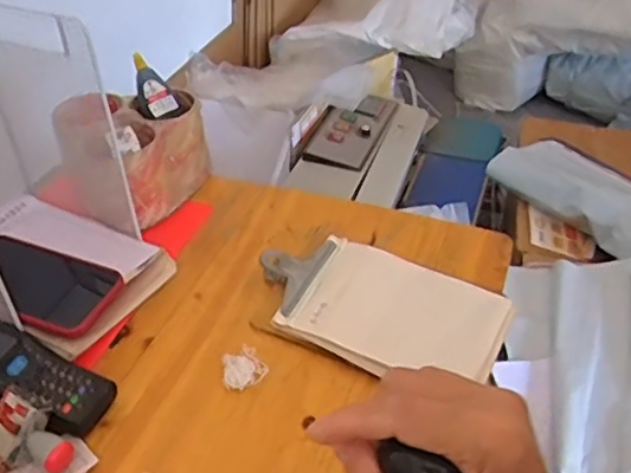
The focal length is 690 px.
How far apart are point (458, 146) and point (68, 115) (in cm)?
99.6

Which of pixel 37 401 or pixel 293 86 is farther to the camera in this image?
pixel 293 86

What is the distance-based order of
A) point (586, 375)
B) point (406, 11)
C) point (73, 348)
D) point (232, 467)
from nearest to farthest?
point (232, 467) → point (73, 348) → point (586, 375) → point (406, 11)

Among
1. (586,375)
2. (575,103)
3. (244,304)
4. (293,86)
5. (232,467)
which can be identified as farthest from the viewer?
(575,103)

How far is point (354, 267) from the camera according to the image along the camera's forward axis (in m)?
0.668

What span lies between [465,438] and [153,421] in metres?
0.350

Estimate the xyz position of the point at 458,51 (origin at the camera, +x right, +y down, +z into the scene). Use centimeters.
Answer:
(38.7, -50.1, 187.2)

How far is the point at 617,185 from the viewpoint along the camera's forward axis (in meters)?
1.205

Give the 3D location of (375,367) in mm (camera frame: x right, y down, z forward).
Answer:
(51, 110, 585)

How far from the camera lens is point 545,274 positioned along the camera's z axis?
1069 mm

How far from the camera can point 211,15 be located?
1.623 m

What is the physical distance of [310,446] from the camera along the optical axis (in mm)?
543

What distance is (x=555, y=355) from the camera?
3.089 ft

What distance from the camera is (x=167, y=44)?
1570mm

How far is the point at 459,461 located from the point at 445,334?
1.128 ft

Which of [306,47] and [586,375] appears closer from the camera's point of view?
[586,375]

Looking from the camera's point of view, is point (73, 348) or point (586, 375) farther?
point (586, 375)

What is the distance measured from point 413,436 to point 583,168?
1.067 m

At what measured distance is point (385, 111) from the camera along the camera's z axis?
1.395 meters

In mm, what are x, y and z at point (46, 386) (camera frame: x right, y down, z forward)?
(-212, 118, 548)

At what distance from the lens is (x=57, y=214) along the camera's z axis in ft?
2.357

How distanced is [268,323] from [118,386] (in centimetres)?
13.9

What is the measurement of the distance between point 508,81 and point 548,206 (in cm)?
71.0
